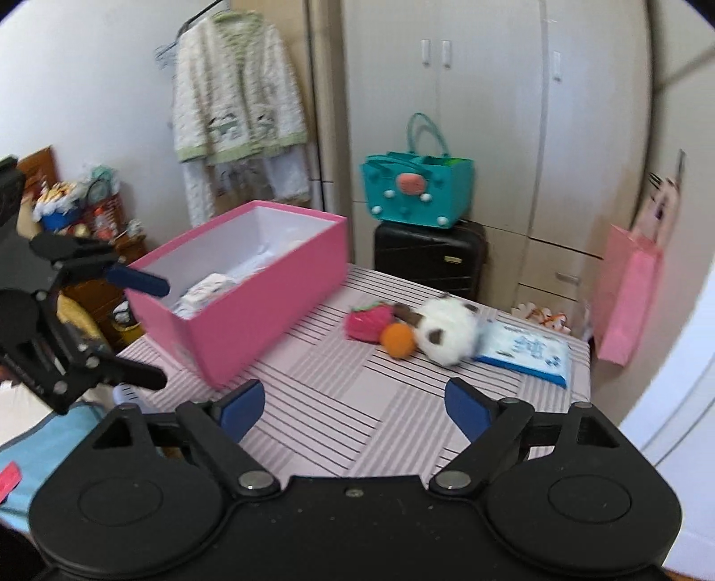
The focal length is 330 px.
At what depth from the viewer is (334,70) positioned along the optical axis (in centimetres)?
114.2

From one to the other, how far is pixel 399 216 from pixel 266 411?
0.847 metres

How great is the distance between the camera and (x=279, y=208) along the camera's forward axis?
0.554 meters

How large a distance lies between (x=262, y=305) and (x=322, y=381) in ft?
0.379

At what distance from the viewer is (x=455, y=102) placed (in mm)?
901

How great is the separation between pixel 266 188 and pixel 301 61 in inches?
27.81

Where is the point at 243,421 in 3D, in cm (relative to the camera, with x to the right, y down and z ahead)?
(-3.8, 3.8, 10.6)

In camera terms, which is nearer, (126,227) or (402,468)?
(402,468)

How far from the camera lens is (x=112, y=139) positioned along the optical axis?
1.176m

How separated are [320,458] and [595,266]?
3.660 feet

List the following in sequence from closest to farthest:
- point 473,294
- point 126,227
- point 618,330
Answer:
point 618,330
point 473,294
point 126,227

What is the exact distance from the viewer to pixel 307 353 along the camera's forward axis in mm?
421

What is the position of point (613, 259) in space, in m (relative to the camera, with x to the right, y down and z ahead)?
(0.685, -0.131, 0.674)

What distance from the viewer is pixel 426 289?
0.528 metres

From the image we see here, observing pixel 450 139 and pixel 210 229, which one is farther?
pixel 450 139

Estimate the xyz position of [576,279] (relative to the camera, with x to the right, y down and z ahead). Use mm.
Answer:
(797, -105, 998)

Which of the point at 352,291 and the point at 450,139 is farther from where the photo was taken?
the point at 450,139

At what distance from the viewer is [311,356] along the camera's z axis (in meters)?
0.417

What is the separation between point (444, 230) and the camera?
1.012 metres

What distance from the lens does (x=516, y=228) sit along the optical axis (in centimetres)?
103.4

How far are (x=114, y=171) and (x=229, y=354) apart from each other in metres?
1.518

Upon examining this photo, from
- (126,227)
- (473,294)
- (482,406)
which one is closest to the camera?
(482,406)

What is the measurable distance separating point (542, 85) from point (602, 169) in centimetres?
31.7
